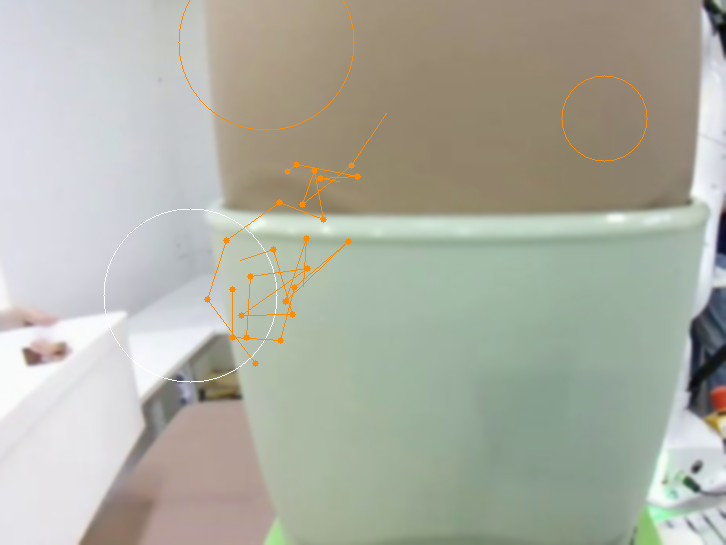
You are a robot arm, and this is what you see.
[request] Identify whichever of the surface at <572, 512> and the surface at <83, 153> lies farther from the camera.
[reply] The surface at <83, 153>
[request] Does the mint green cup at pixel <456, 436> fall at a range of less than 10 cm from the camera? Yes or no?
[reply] Yes
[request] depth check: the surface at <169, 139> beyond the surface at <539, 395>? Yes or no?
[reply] Yes
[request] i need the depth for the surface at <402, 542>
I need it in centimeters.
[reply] 7.1 cm
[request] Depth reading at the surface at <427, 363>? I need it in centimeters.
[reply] 6.1 cm
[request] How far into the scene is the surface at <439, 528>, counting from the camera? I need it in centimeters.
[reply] 6.9 cm
